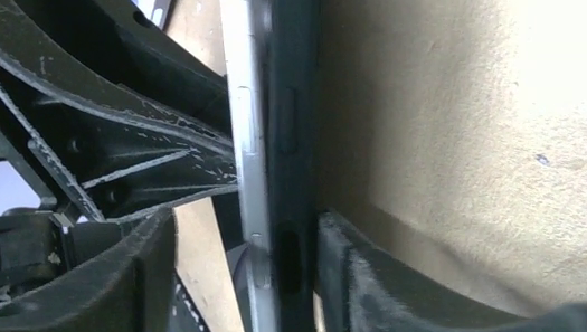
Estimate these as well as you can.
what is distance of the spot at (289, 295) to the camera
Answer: Estimated at 5.8 in.
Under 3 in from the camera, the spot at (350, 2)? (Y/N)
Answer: N.
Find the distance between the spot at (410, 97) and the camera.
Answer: Roughly 6.0 in.
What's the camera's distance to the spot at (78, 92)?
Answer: 6.5 in or so.
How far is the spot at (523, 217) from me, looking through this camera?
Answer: Somewhere near 4.9 in.
